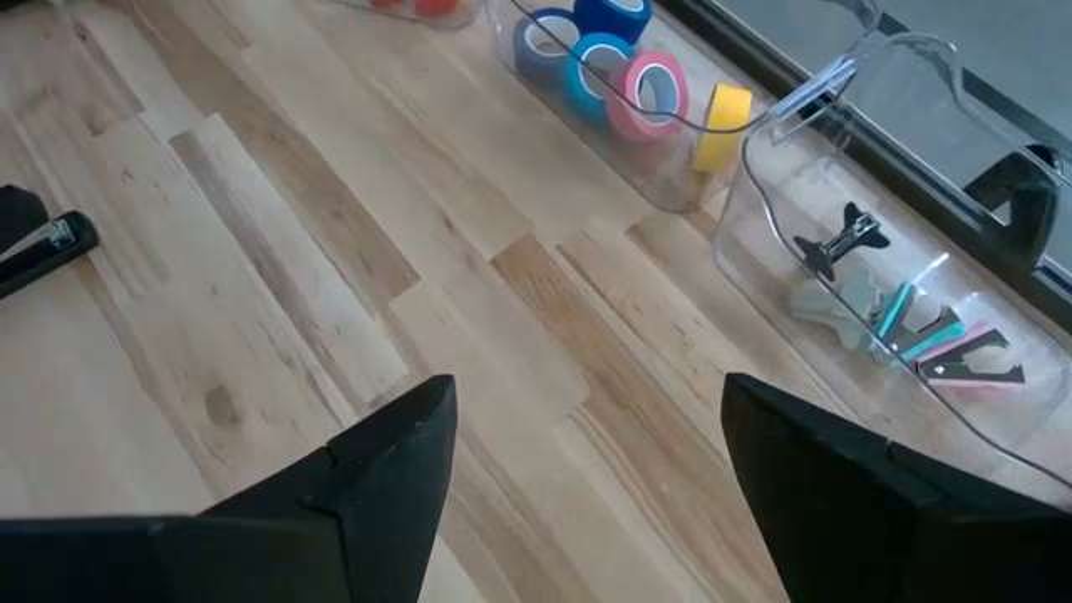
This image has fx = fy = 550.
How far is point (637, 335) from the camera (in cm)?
37.3
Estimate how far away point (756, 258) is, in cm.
39.5
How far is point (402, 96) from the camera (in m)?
0.451
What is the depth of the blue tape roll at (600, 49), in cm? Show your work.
Real size ≈ 6.2 cm
Edges: (576, 113), (608, 33)
Size in pixels = √((608 - 576)² + (113 - 33)²) = 86 px
Depth = focal length × real size / size in pixels = 550 × 6.2 / 86 = 39.7 cm
